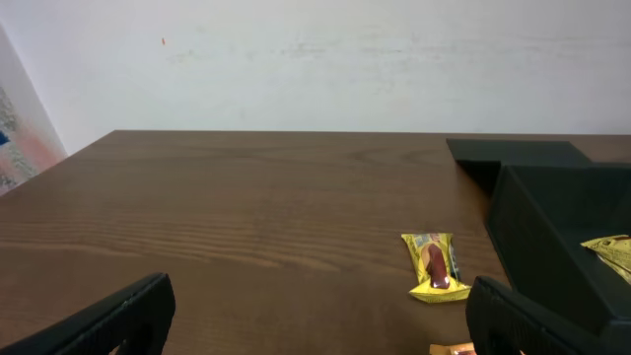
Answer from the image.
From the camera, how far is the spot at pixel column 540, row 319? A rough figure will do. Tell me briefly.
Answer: 7 cm or so.
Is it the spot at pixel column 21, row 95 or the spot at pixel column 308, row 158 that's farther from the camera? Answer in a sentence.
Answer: That would be the spot at pixel column 21, row 95.
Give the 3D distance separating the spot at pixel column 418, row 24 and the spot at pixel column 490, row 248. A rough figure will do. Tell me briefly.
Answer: Roughly 40 cm in a straight line.
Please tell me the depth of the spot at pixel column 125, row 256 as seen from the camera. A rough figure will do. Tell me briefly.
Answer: 35 cm from the camera.
